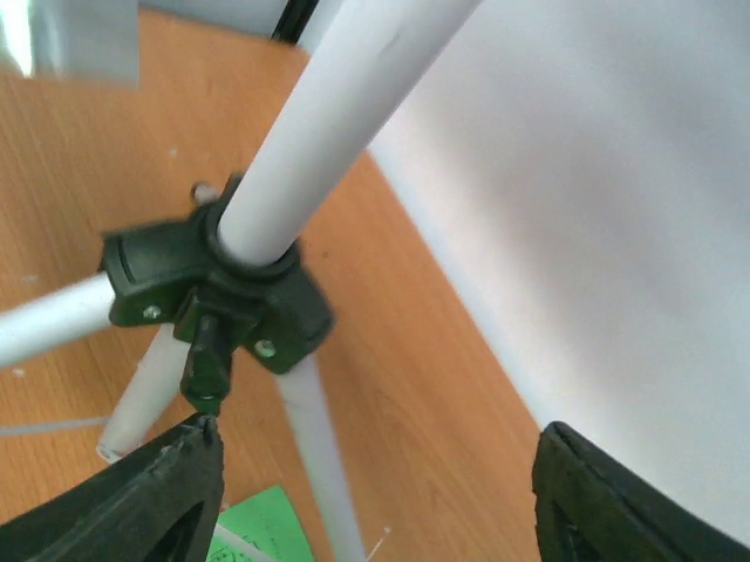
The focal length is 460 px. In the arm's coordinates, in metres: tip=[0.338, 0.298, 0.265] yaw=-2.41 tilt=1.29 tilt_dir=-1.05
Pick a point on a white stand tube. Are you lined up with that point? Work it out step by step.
White stand tube: at (379, 46)
Spot straight below the gripper: below the picture
Offset right in the picture ≈ -0.036 m
Offset up in the picture ≈ 0.041 m
Picture right, in the arm's axes = (cos(yaw), sin(yaw)) = (cos(-2.41), sin(-2.41)) = (-0.744, -0.668)
Picture up, in the arm's axes = (-sin(yaw), cos(yaw)) = (0.668, -0.744)
Move = offset right · picture right + offset up · picture up = -0.036 · (-0.744, -0.668) + 0.041 · (0.668, -0.744) = (0.054, -0.006) m
New position = tip + move = (0.338, 0.298) + (0.054, -0.006) = (0.392, 0.292) m
Length of the move = √(0.054² + (-0.006)²) = 0.054 m
Lined up (within 0.02 m)? 0.054 ≥ 0.02, so no
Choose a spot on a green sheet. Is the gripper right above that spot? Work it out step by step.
Green sheet: at (264, 520)
Spot straight below the gripper: below the picture
Offset right in the picture ≈ 0.073 m
Offset up in the picture ≈ 0.044 m
Picture right, in the arm's axes = (cos(yaw), sin(yaw)) = (cos(-2.41), sin(-2.41)) = (-0.744, -0.668)
Picture up, in the arm's axes = (-sin(yaw), cos(yaw)) = (0.668, -0.744)
Move = offset right · picture right + offset up · picture up = 0.073 · (-0.744, -0.668) + 0.044 · (0.668, -0.744) = (-0.025, -0.082) m
New position = tip + move = (0.338, 0.298) + (-0.025, -0.082) = (0.313, 0.216) m
Length of the move = √((-0.025)² + (-0.082)²) = 0.086 m
Lined up (within 0.02 m)? 0.086 ≥ 0.02, so no
